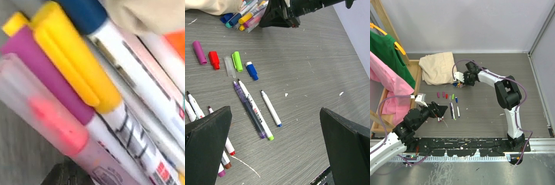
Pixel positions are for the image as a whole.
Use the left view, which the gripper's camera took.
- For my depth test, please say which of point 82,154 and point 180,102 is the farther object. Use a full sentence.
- Of the pair point 82,154 and point 180,102, the one farther out is point 180,102.
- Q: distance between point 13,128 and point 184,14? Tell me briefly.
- Straight-line distance, point 13,128 to point 184,14: 7.7 centimetres.
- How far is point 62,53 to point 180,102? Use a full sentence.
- The segment joining point 62,53 and point 180,102 has a length of 5.6 centimetres.
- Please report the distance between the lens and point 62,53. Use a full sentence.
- The distance from the camera to point 62,53 comes out to 11.1 centimetres.
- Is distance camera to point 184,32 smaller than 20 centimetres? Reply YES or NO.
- YES.
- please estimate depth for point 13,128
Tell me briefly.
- Point 13,128 is at a depth of 13.7 centimetres.
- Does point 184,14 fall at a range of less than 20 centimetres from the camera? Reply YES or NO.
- YES.
